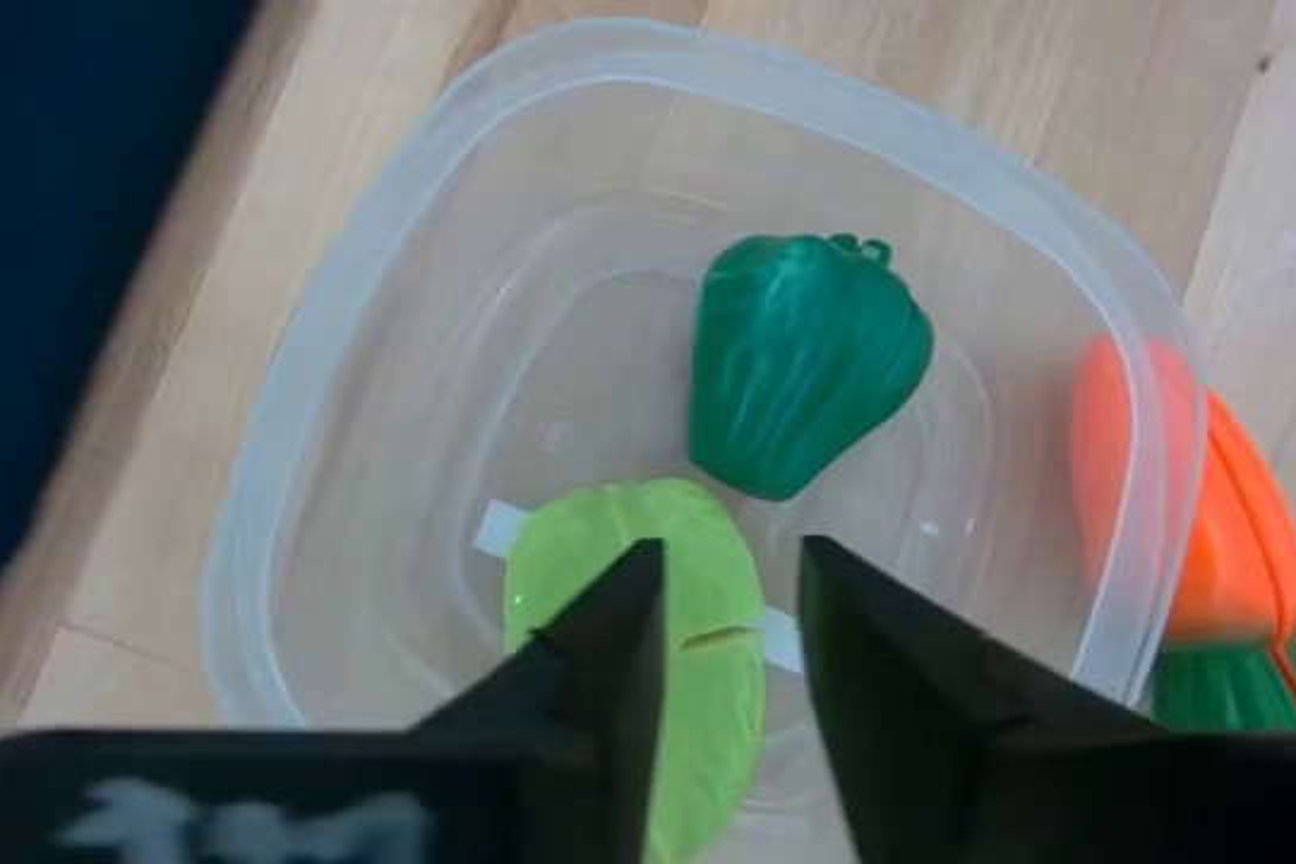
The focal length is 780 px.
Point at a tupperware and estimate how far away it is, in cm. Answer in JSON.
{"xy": [637, 142], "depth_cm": 20.0}
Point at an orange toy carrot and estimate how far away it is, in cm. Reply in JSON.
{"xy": [1239, 680], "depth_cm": 16.1}
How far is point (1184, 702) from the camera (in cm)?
16.7
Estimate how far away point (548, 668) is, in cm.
6.6
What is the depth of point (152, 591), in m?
0.187
